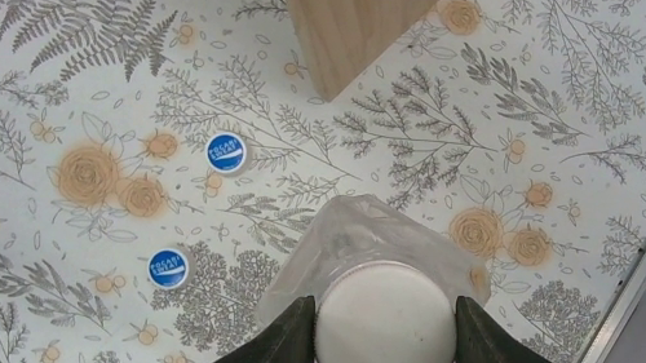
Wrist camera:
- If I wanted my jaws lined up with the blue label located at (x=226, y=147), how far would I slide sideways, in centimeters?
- 11.2 centimeters left
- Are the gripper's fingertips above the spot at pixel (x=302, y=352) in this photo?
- yes
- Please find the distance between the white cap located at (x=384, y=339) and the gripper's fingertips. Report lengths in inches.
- approx. 0.5 inches
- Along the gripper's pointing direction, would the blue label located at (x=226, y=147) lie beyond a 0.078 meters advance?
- yes
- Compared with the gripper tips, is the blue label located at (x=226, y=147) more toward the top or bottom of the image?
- top
